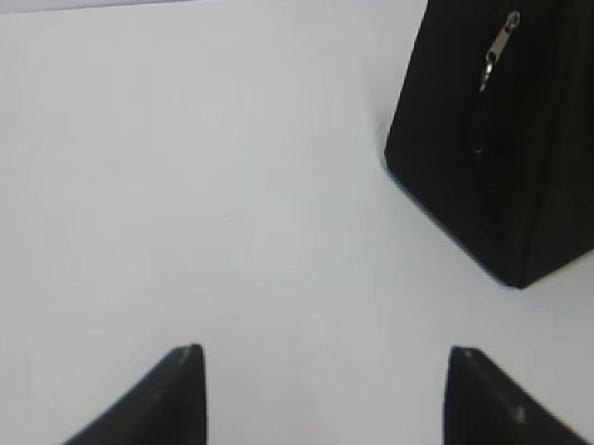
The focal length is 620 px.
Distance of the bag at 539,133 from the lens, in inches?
roughly 13.2 inches
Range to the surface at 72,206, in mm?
roughly 481 millimetres
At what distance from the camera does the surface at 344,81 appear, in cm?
roughly 58.8 centimetres
